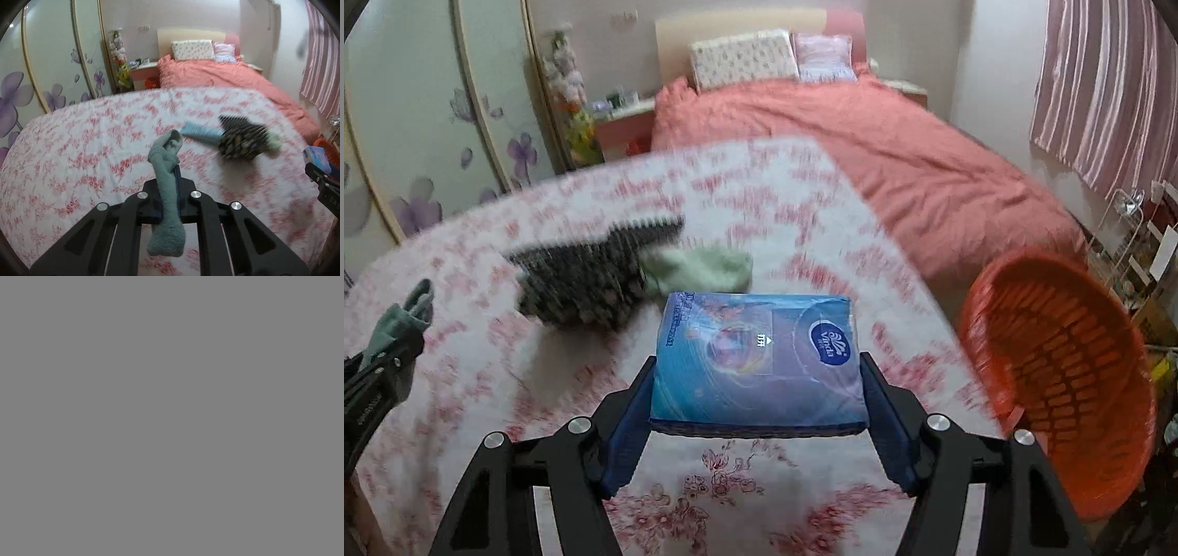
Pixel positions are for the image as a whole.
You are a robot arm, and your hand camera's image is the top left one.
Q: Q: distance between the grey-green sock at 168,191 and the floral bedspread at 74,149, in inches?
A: about 10.4 in
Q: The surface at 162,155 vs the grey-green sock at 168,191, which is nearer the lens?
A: the grey-green sock at 168,191
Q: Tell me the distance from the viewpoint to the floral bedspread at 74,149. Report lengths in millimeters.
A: about 240 mm
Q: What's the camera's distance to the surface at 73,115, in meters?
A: about 0.352 m
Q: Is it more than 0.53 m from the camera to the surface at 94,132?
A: no
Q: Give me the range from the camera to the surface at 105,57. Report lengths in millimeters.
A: about 1664 mm
